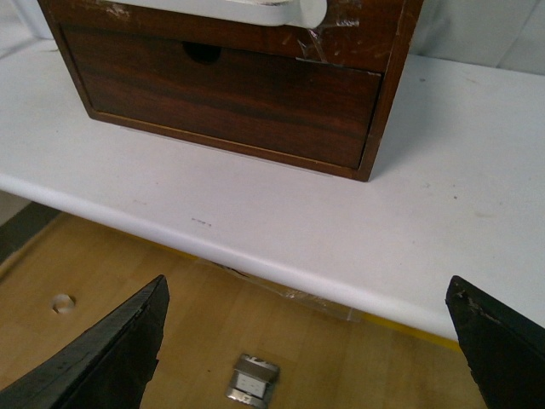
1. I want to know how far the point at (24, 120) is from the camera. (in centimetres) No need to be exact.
42cm.
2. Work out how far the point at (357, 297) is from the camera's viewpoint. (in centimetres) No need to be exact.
27cm.
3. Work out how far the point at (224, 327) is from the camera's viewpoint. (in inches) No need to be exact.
40in.
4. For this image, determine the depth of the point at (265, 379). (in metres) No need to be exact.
0.92m.
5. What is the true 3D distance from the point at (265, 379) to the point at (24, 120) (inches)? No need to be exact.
32in.
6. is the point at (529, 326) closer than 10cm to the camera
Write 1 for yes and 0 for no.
1
